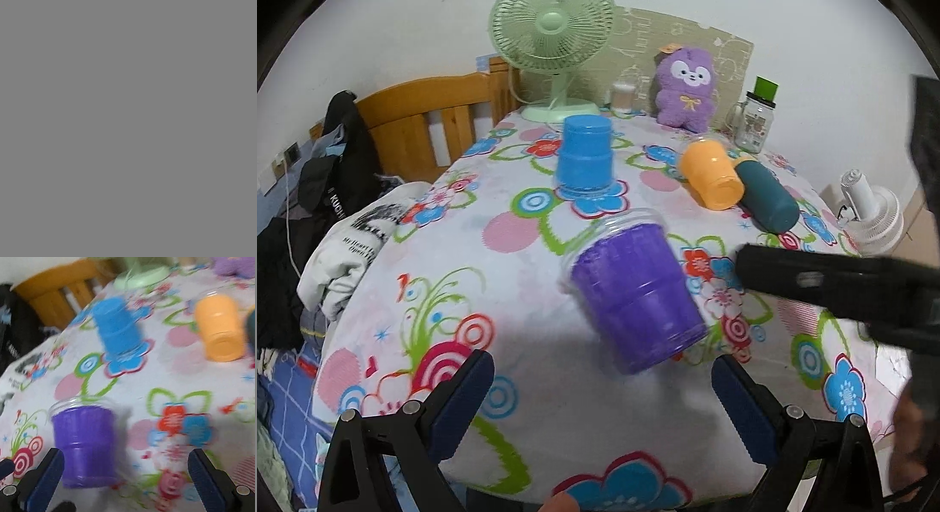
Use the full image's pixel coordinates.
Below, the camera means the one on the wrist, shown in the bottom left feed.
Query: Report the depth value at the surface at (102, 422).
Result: Approx. 17.5 cm.
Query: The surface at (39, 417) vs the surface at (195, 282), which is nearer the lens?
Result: The surface at (39, 417).
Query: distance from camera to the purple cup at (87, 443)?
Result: Approx. 16.1 cm.
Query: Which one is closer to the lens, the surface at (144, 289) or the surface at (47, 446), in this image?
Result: The surface at (47, 446).
